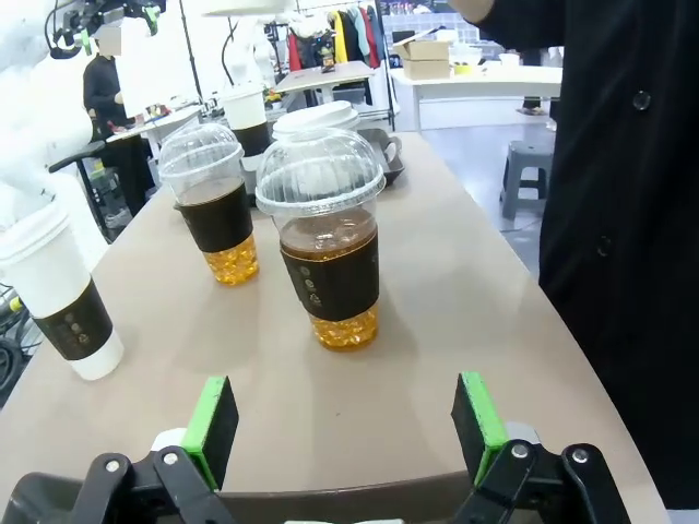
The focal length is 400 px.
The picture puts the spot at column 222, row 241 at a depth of 40.3 centimeters.
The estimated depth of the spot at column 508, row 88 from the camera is 162.3 centimeters.
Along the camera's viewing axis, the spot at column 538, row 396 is 26.4 centimeters out.
